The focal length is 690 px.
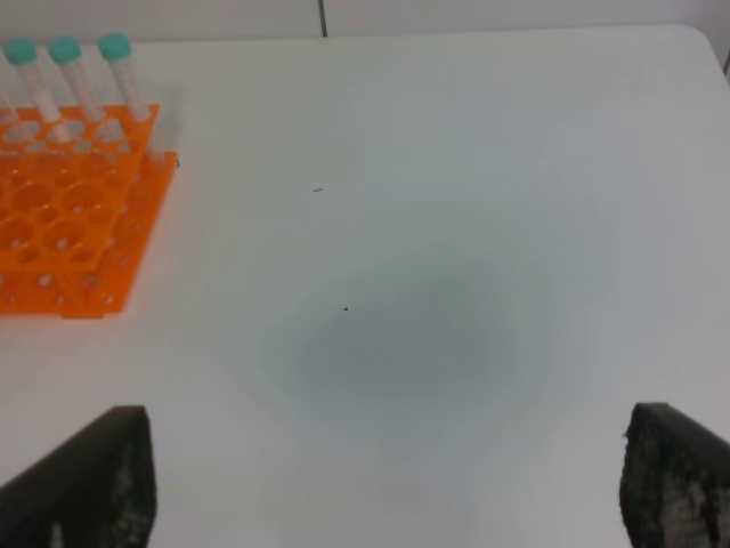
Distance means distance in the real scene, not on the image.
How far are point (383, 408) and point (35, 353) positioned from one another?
23.1cm

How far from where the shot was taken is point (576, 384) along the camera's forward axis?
43.0 cm

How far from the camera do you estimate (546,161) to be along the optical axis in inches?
22.16

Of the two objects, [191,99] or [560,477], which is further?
[191,99]

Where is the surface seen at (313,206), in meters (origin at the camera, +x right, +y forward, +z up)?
(-0.042, 0.539, 0.054)

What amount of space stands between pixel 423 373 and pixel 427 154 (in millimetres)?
211

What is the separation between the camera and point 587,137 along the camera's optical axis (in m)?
0.580

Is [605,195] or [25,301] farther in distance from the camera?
[605,195]

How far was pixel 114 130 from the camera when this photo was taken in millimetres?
528

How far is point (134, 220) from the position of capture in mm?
514

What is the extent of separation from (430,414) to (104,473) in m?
0.332

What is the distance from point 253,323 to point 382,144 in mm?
204

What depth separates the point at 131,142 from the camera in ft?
1.717

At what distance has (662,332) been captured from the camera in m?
0.452

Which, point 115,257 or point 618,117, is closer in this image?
point 115,257

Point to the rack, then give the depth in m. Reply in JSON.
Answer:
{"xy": [69, 218], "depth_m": 0.469}

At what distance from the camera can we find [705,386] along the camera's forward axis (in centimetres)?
42.6

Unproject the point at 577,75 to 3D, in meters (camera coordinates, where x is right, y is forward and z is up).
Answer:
(0.191, 0.636, 0.181)
